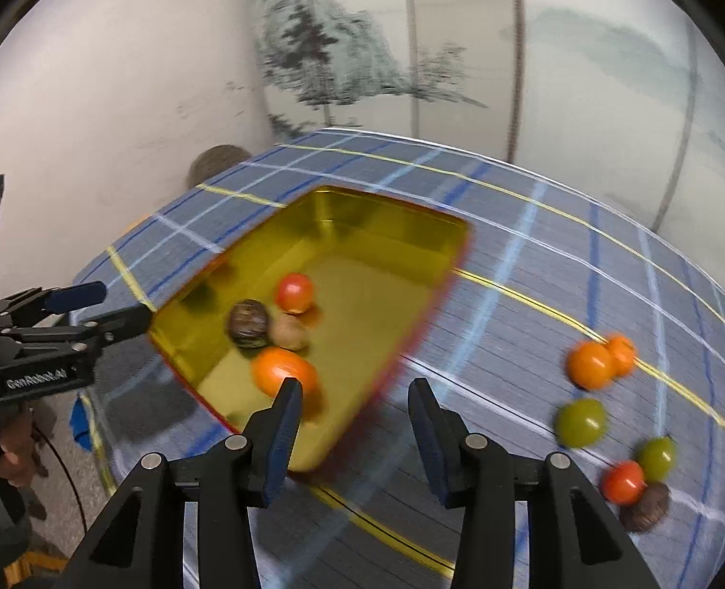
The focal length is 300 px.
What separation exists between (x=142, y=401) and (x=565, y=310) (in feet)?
1.27

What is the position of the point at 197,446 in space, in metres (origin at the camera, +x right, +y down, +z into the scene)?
(-0.117, 0.106, 0.164)

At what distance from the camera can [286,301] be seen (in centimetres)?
22.8

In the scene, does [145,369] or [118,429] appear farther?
[145,369]

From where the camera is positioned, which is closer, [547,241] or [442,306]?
[442,306]

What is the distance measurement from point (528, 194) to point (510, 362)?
310 millimetres

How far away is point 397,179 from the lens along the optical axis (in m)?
0.42

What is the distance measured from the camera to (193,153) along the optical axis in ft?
4.34

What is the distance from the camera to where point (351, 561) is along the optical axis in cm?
11.4

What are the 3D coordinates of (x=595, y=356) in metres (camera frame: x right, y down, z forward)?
(0.169, 0.042, 0.160)

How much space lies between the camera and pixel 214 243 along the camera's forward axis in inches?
13.22

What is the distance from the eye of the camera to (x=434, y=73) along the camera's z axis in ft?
2.65

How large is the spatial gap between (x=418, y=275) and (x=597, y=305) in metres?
0.19

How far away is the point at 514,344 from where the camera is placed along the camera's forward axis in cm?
20.8

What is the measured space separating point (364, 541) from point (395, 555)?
0.065 ft

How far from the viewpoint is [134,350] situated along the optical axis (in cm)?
22.5

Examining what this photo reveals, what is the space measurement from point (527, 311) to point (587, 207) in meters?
0.30

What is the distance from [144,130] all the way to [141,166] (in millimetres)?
200

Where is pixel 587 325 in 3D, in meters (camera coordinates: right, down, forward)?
(0.207, 0.026, 0.212)

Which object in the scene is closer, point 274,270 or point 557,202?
point 274,270

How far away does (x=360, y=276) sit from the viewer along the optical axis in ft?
0.89

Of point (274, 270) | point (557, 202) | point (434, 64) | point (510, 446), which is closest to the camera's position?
point (510, 446)

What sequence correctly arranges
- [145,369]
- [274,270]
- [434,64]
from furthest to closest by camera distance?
[434,64], [274,270], [145,369]
